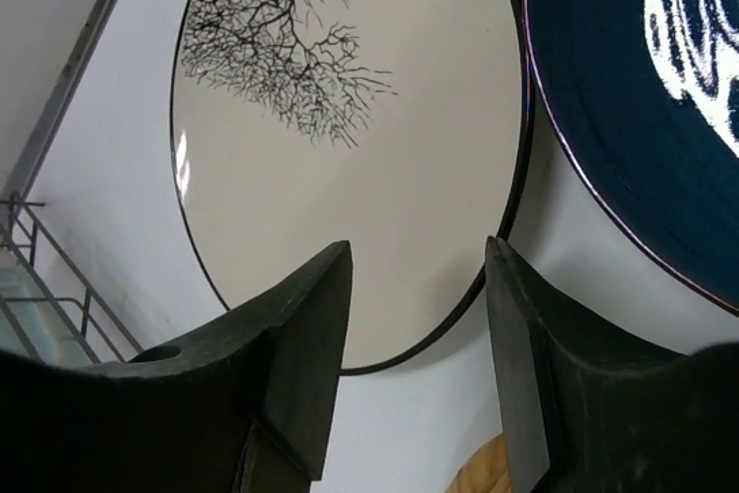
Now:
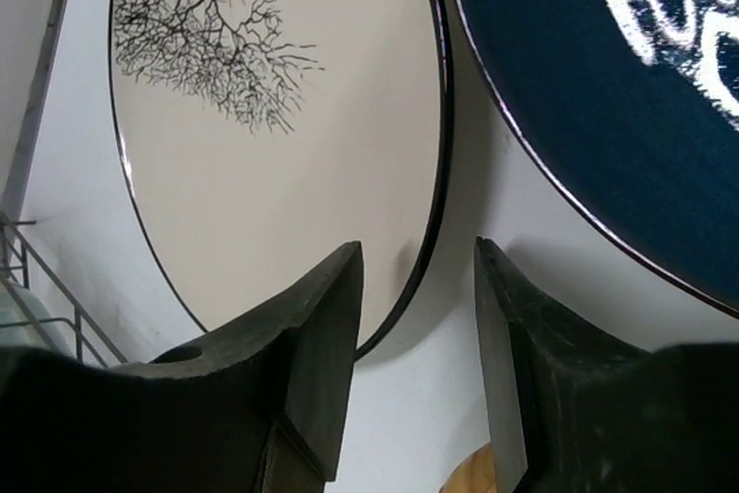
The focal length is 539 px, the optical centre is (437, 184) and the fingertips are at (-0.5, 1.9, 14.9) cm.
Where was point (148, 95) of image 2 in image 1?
[208, 97]
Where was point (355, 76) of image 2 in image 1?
[426, 104]
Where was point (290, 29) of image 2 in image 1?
[366, 54]
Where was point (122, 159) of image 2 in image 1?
[175, 153]
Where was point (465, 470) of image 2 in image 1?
[468, 467]
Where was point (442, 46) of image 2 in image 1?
[527, 95]
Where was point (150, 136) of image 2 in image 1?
[203, 135]
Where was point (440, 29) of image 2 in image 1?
[527, 80]
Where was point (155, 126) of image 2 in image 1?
[210, 127]
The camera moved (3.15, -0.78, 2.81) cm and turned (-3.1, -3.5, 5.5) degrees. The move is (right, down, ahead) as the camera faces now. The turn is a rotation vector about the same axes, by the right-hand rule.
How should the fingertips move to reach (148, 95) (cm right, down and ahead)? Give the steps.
In image 1: (208, 97)
Lens distortion: small
With the camera's turn undone = (208, 97) rotated by (3.1, 3.5, -5.5) degrees = (236, 90)
Disparity in x = 236 - 148 = 88 px
Pixels from centre = 236 - 437 = -201 px
Depth = (focal length · move right - pixels from centre · move ahead) / disparity = (539 · 3.15 - (-201) · 2.81) / 88 = (1697.85 - (-564.81)) / 88 = 2262.66 / 88 = 25.7 cm
Right of the camera = (x - centre x) · depth / focal length = (148 - 437) · 25.7 / 539 = -13.8 cm
Down from the camera = (y - centre y) · depth / focal length = (95 - 184) · 25.7 / 539 = -4.2 cm
From the fingertips = (right, down, depth) - fingertips = (-13.8, -4.2, 25.7) - (-0.5, 1.9, 14.9) = (-13.3, -6.1, 10.8) cm
Would the fingertips close on that exact spot? no
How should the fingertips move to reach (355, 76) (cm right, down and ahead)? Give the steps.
In image 1: (426, 104)
Lens distortion: small
With the camera's turn undone = (426, 104) rotated by (3.1, 3.5, -5.5) degrees = (450, 74)
Disparity in x = 450 - 355 = 95 px
Pixels from centre = 450 - 437 = 13 px
Depth = (focal length · move right - pixels from centre · move ahead) / disparity = (539 · 3.15 - 13 · 2.81) / 95 = (1697.85 - 36.53) / 95 = 1661.32 / 95 = 17.5 cm
Right of the camera = (x - centre x) · depth / focal length = (355 - 437) · 17.5 / 539 = -2.7 cm
Down from the camera = (y - centre y) · depth / focal length = (76 - 184) · 17.5 / 539 = -3.5 cm
From the fingertips = (right, down, depth) - fingertips = (-2.7, -3.5, 17.5) - (-0.5, 1.9, 14.9) = (-2.2, -5.4, 2.6) cm
Would the fingertips close on that exact spot? no
